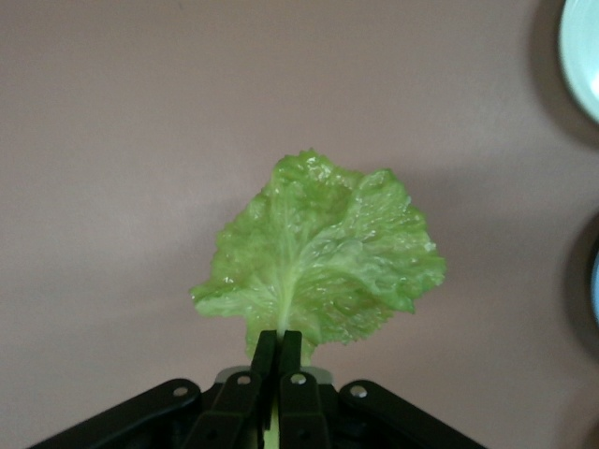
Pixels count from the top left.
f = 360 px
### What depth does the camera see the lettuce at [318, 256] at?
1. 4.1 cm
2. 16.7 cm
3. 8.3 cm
2

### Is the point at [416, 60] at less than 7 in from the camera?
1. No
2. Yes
1

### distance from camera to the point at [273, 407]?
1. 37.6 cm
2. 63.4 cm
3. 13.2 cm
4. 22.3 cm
3

